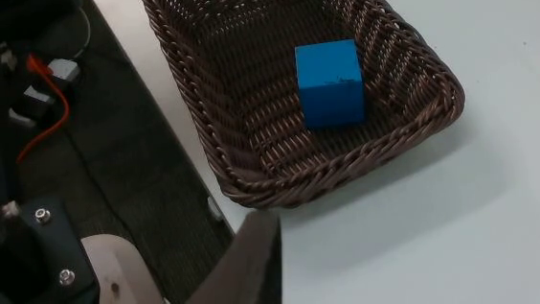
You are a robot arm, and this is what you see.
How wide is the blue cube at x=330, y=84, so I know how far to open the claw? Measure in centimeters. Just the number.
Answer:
4.9
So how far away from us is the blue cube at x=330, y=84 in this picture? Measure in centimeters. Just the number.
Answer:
44.8
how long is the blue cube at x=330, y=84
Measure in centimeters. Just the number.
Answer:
6.9
